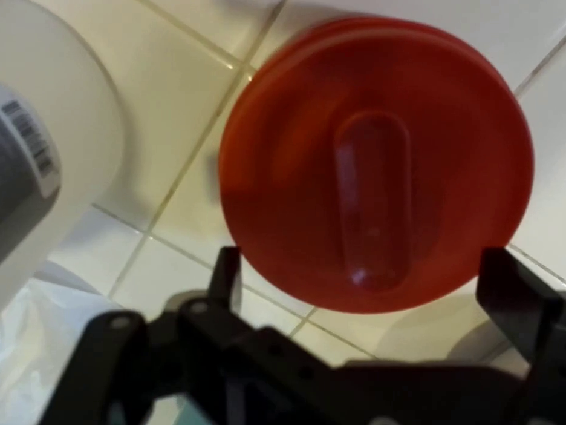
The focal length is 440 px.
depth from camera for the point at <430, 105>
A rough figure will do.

The point at <430, 105> sits about 15 centimeters away.

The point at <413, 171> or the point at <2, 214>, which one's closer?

The point at <2, 214>, by the look of it.

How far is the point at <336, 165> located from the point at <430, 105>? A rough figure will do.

I'd say 4 centimeters.

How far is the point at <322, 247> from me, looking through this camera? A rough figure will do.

Estimated at 18 centimeters.

